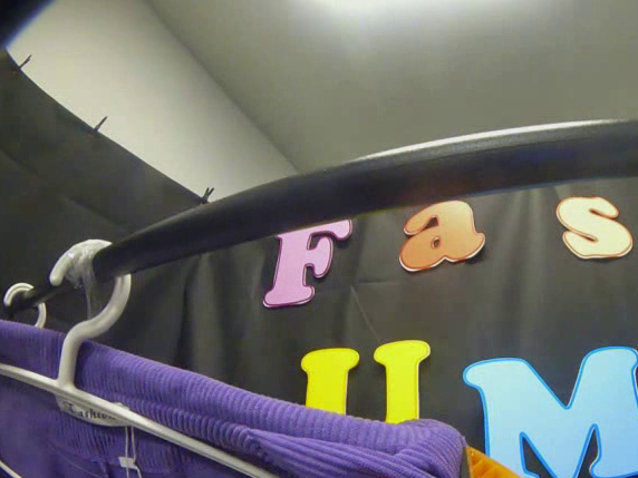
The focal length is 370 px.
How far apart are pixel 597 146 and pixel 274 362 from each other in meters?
0.889

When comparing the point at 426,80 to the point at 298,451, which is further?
the point at 426,80

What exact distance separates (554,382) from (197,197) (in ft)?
4.562

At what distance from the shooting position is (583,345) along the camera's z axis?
1.581 feet

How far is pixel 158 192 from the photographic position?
124.4 centimetres

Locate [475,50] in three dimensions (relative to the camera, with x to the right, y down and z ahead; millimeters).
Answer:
(756, -1275, 1666)

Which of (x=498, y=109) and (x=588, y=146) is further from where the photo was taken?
(x=498, y=109)

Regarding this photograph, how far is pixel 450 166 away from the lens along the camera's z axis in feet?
0.283

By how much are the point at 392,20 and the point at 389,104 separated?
0.698 meters

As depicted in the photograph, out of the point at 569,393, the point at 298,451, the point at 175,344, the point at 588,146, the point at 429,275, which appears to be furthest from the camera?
the point at 175,344

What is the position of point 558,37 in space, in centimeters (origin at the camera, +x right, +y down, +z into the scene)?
(112.4, -135.6, 136.1)

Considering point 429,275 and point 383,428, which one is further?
point 429,275

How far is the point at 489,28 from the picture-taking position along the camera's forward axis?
150.4 cm

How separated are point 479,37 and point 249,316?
1.929 metres

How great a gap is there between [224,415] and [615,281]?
0.753m

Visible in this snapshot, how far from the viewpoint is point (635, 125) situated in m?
0.062

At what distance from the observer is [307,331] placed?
0.879 m

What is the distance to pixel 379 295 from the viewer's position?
2.790 feet

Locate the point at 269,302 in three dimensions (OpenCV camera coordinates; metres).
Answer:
(-0.148, 0.196, 1.007)

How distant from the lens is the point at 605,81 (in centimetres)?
144.2

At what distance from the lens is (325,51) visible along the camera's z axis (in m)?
2.010

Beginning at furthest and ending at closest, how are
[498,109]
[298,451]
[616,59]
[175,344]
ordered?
[498,109] → [616,59] → [175,344] → [298,451]

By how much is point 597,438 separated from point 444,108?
88.89 inches
